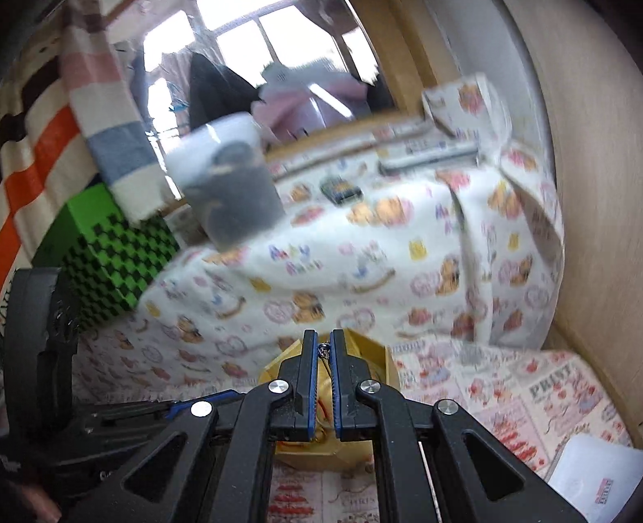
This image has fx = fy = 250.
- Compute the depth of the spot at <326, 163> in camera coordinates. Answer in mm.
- About 270 mm.
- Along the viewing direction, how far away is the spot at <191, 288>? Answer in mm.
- Close to 212 mm.
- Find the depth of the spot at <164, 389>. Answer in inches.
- 11 in, roughly.
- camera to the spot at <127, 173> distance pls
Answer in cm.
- Close to 19 cm.
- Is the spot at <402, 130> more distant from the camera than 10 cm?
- yes
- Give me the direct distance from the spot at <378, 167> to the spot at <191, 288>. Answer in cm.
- It comes to 23 cm.
